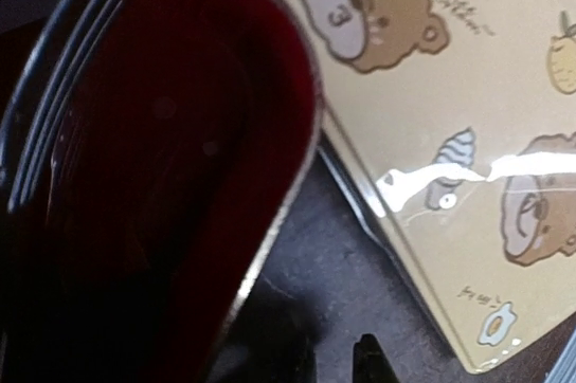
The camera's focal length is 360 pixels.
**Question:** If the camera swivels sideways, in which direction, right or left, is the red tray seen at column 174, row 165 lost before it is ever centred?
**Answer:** right

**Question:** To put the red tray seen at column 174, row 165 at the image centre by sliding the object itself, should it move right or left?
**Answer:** right

